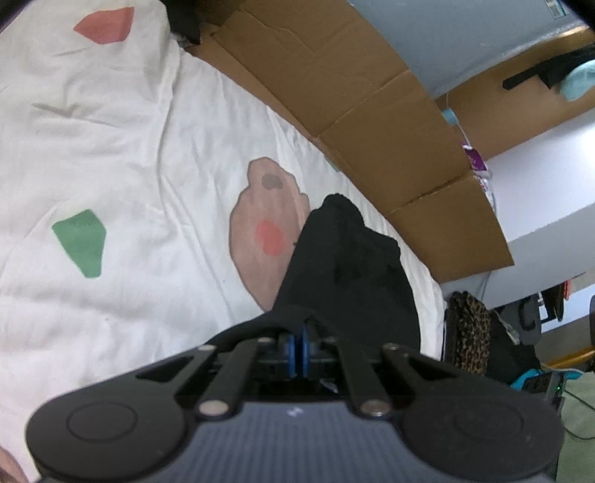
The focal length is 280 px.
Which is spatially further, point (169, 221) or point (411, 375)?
point (169, 221)

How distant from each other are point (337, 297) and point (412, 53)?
0.438 m

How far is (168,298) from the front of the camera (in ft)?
0.628

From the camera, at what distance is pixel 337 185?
421mm

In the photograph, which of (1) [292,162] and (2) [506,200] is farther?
(2) [506,200]

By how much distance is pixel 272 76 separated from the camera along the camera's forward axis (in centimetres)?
41.9

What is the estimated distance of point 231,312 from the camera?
0.719ft

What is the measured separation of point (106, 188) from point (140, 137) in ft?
0.208

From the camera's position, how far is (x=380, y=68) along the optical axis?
35.8cm

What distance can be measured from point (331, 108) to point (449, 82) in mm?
244

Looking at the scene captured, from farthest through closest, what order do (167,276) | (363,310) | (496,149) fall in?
(496,149)
(363,310)
(167,276)

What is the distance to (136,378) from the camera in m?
0.068

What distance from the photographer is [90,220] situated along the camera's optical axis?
0.163 metres

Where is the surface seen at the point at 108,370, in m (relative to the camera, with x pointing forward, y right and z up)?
(0.139, -0.123, -0.073)

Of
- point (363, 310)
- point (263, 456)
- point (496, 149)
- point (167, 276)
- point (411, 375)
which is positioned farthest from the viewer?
point (496, 149)

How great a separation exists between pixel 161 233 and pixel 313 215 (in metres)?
0.181

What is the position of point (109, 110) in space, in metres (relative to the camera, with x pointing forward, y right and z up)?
(0.187, -0.174, 0.139)

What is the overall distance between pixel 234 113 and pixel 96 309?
10.82 inches

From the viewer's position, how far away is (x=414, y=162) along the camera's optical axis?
445 millimetres

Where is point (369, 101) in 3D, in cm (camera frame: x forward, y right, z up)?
(40.1, 12.5, 26.8)

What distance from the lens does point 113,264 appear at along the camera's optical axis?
0.168 metres

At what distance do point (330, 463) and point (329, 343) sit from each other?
6.2cm
